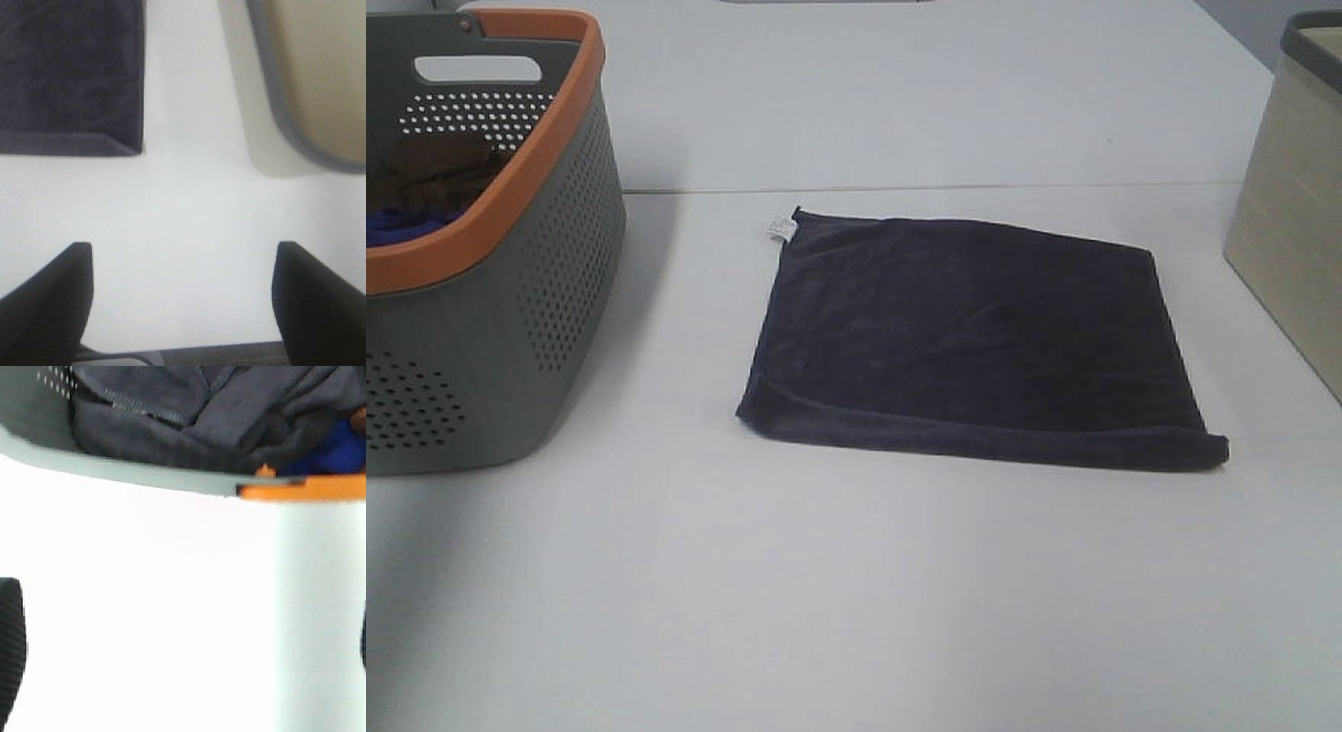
- Looking at the image, is the bright blue cloth near (340, 453) situated on the gripper's left or right?
- Right.
- Along the approach axis only, how far from the fingertips to the bright blue cloth near (340, 453)? I need it in meters.
- Around 0.217 metres.
